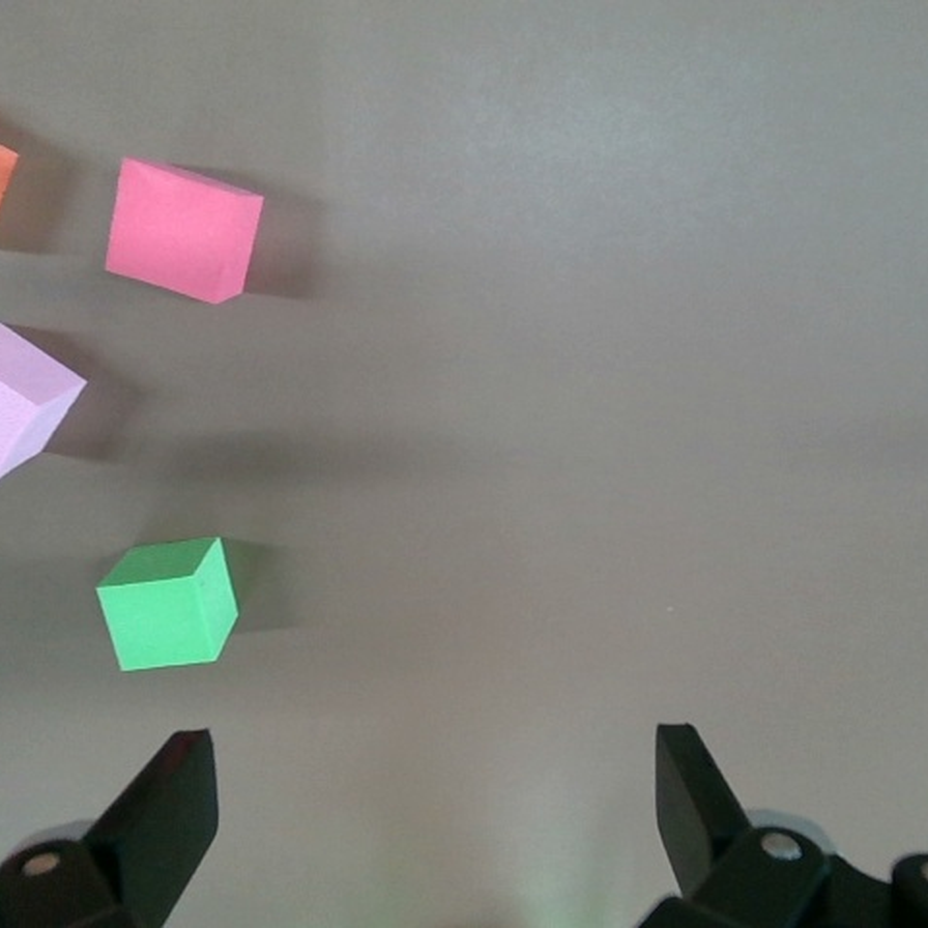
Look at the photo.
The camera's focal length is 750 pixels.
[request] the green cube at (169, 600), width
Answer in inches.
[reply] about 3.2 inches
